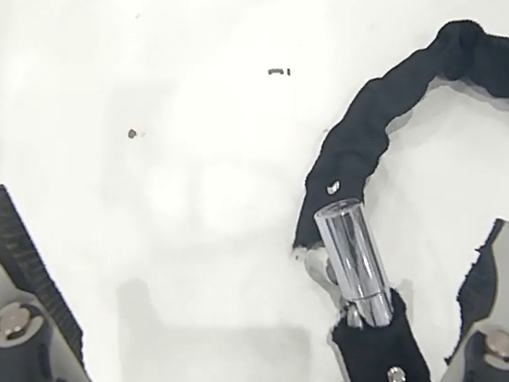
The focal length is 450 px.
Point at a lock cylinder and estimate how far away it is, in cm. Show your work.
Pixel: (351, 263)
Endpoints: (335, 203), (377, 326)
Apparent size = √((377 - 335)² + (326 - 203)²) = 130 px
Actual size ≈ 4.9 cm
Distance from the camera = focal length · actual size / apparent size = 450 · 4.9 / 130 = 17.0 cm
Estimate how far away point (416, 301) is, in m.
0.191
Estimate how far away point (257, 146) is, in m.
0.222
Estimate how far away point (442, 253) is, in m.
0.197
